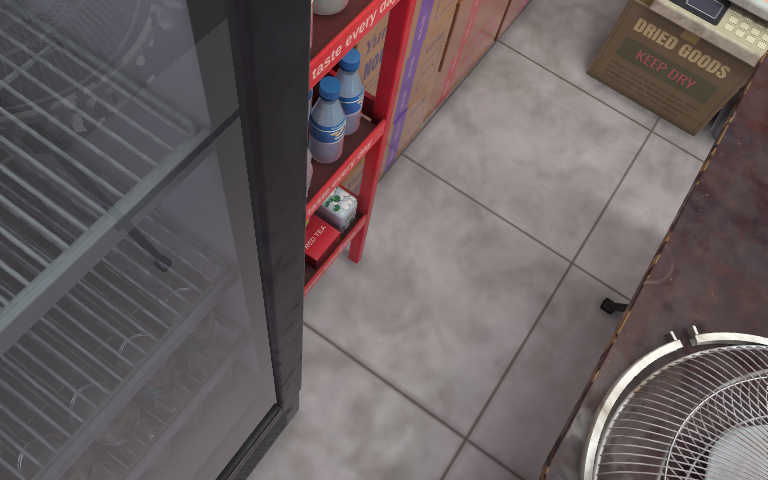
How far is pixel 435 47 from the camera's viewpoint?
59.31 inches

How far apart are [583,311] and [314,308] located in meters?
0.696

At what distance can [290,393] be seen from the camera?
1174 mm

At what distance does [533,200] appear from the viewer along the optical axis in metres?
1.811

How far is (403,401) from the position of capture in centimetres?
151.7

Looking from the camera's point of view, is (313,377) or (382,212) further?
(382,212)

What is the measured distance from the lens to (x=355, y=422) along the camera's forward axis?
148.3 centimetres

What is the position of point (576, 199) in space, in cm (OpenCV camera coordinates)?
(54.6, -11.5, 183.0)

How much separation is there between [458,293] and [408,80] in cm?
55.1

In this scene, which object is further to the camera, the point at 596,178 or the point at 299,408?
the point at 596,178

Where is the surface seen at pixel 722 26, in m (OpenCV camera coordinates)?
(0.878, -0.554, 1.673)

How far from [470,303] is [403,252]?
218mm

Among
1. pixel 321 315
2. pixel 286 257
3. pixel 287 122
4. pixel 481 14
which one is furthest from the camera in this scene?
pixel 481 14

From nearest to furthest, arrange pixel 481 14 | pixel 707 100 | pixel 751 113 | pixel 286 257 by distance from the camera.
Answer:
pixel 286 257 < pixel 751 113 < pixel 481 14 < pixel 707 100

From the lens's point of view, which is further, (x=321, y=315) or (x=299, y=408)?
(x=321, y=315)

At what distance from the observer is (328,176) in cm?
108.2

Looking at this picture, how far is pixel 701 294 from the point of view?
2.766ft

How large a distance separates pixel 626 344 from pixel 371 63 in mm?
677

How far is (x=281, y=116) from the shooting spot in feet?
1.451

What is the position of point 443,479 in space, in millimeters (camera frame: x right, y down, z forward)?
(134, 539, 1450)

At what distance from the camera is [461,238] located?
68.08 inches

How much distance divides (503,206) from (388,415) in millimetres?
663

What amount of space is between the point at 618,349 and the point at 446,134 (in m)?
1.173
